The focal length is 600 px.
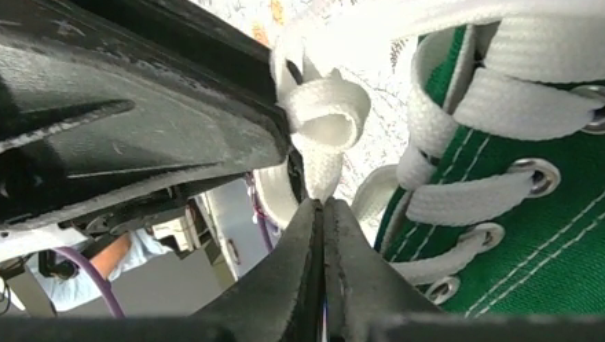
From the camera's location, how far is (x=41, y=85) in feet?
0.453

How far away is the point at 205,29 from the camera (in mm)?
143

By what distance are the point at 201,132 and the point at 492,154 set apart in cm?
6.9

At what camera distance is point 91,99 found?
0.139 m

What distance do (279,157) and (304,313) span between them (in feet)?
0.212

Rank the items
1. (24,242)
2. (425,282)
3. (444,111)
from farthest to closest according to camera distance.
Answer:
(24,242)
(425,282)
(444,111)

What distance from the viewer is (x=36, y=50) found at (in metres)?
0.125

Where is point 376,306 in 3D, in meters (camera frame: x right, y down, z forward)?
(0.010, 0.018, 0.081)

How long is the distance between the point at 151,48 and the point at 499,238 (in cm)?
8.4

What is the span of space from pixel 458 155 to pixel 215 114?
0.058 metres

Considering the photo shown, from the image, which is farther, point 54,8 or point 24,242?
point 24,242

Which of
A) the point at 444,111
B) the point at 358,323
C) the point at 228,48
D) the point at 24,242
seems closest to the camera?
the point at 358,323

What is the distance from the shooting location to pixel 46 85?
138 millimetres

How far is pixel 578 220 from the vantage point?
0.101m

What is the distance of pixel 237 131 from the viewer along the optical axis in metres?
0.136

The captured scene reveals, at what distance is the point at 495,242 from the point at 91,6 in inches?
4.22

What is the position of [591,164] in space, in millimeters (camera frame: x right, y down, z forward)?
(46, -1, 93)

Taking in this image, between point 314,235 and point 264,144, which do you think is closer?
point 314,235

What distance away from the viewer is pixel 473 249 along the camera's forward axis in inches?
4.47

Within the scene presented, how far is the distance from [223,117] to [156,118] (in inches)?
0.67

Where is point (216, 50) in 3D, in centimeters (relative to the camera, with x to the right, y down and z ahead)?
(-2.1, -3.0, 14.5)

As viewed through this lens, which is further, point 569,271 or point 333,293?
point 569,271

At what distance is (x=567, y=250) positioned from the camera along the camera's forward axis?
107 millimetres
